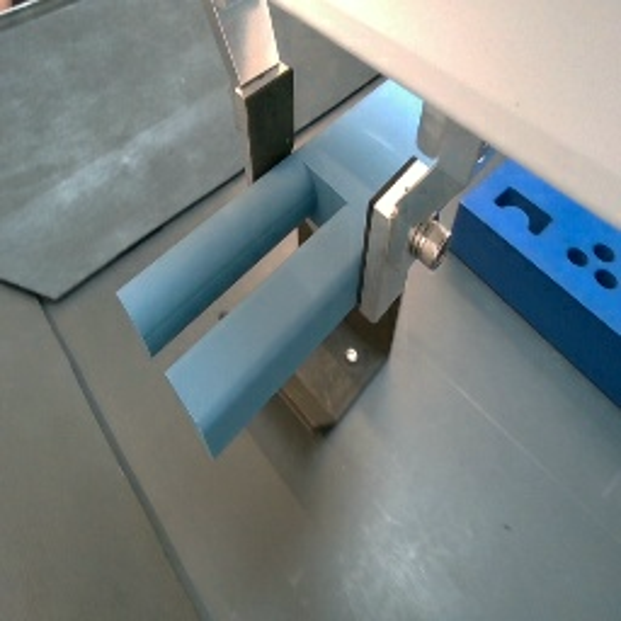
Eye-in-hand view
Question: From the camera, how far is the spot at (275, 243)? In inches, please.
Answer: 6.1 inches.

Question: Depth estimate for the spot at (15, 551), please. In inches, please.
Answer: 8.9 inches.

Question: In terms of distance to the camera, which is greater: the spot at (105, 54) or the spot at (462, 86)?
Answer: The spot at (105, 54).

Question: How far apart are the spot at (275, 243) and the spot at (15, 551) in real space, point to point? In inches, please.
Answer: 8.6 inches.

Question: Give an estimate of the distance between the spot at (115, 479) and the spot at (81, 483). In inches, please.
Answer: 1.0 inches.

Question: Would the spot at (115, 479) be more than 5.6 inches from the camera in this shot? Return a boolean.
Answer: True

Question: Who's farther from the camera here, the spot at (180, 224) or the spot at (81, 483)?
Answer: The spot at (180, 224).

Question: So how far is the spot at (180, 224) from the spot at (462, 86)? In inches, please.
Answer: 17.0 inches.

